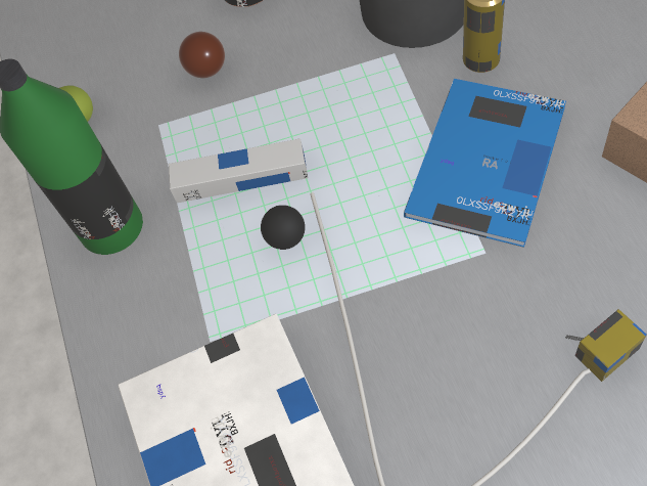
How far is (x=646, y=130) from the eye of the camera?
100.4cm

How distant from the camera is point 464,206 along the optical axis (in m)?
1.059

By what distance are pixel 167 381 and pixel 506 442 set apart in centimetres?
38.7

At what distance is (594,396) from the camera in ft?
3.046

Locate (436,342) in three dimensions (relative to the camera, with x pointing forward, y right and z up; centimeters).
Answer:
(98.5, 13.5, -11.8)

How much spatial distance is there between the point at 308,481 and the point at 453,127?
0.516m

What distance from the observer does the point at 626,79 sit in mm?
1144

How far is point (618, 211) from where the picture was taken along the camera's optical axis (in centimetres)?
104.2

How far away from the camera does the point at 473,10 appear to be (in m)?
1.081

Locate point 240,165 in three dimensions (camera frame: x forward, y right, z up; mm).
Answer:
(1107, -110, 103)

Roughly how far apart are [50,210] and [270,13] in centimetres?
44.8

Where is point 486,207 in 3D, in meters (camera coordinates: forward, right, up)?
(1.054, 0.207, 0.046)

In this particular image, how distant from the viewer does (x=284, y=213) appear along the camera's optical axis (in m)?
1.036

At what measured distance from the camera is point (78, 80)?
50.04 inches

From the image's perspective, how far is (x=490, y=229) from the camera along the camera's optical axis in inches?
40.82

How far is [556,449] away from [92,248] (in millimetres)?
630
